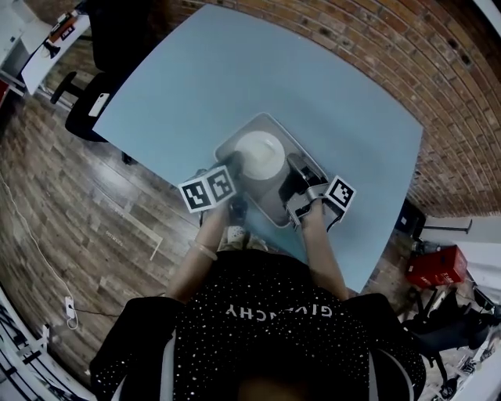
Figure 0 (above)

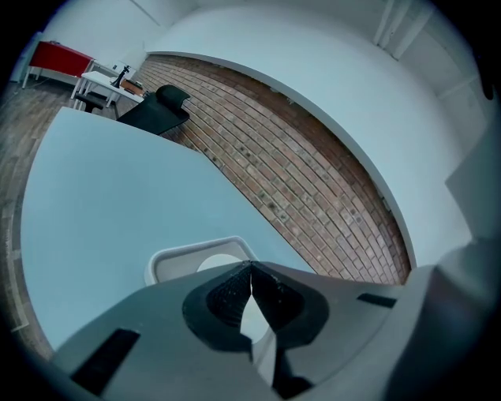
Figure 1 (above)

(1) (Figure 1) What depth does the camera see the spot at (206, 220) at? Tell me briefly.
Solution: 0.316 meters or so.
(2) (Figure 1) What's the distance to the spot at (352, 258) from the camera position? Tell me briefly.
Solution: Close to 0.648 meters.
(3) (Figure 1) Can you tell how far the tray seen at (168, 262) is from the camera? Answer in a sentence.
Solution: The camera is 0.136 meters from the tray seen at (168, 262).
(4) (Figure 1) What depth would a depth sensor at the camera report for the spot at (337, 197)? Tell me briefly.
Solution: Roughly 0.657 meters from the viewpoint.
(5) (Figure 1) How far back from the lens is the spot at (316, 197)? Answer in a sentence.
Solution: The spot at (316, 197) sits about 0.691 meters away.
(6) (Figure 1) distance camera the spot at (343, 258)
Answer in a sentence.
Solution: I'd say 0.664 meters.
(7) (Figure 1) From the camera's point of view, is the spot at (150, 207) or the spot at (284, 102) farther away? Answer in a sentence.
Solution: The farther one is the spot at (284, 102).
